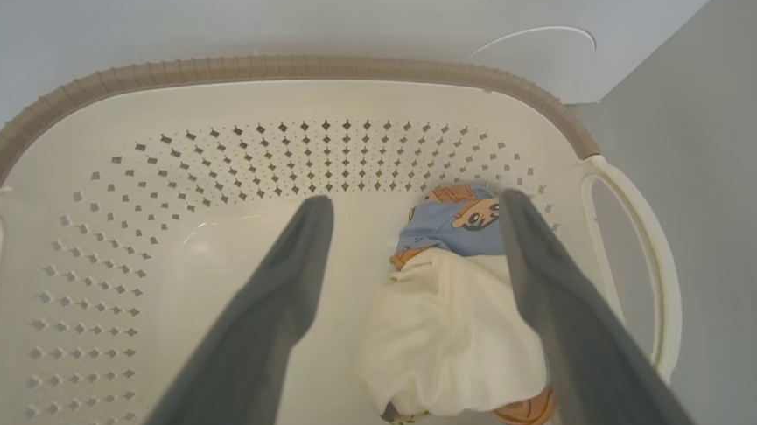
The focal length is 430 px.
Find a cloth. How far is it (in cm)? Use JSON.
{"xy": [450, 356], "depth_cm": 22.9}
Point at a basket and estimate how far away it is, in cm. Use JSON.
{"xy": [143, 181], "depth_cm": 24.8}
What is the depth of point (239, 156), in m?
0.267
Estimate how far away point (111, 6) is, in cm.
19.1
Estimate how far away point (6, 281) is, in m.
0.176
